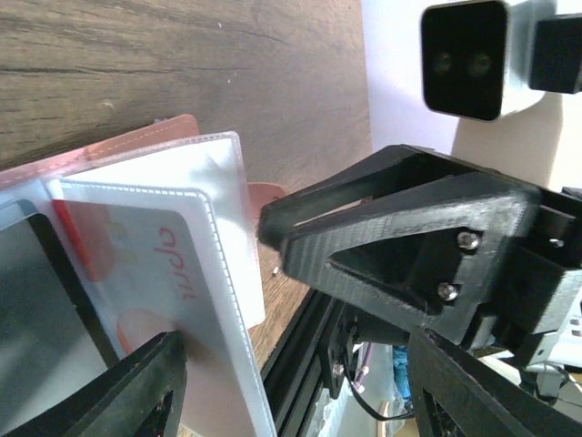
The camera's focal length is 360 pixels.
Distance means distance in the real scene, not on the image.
The direct distance between the spot at pixel column 192, row 237 and the spot at pixel column 431, row 238 works out to 4 inches.
Checking the spot at pixel column 192, row 237 against the spot at pixel column 553, row 313, the farther from the camera turns out to be the spot at pixel column 553, row 313.
Along the optical axis, the spot at pixel column 431, row 238 lies beyond the spot at pixel column 59, row 129 by 1 inch.
